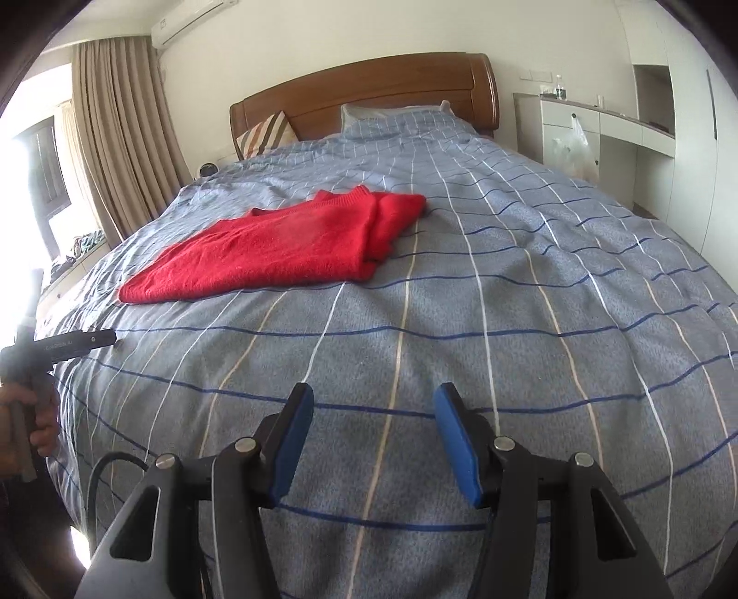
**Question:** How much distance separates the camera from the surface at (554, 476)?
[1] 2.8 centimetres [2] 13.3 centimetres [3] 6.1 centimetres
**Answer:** 3

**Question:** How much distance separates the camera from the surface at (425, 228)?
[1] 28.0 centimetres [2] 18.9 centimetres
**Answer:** 1

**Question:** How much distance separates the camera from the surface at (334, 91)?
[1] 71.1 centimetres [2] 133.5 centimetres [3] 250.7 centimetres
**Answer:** 2

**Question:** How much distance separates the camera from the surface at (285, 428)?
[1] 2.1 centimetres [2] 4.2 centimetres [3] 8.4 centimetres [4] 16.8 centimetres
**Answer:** 3

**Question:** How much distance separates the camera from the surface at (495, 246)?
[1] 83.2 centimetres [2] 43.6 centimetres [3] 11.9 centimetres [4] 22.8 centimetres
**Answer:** 4

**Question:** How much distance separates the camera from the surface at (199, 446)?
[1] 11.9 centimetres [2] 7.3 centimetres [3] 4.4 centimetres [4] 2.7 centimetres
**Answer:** 1

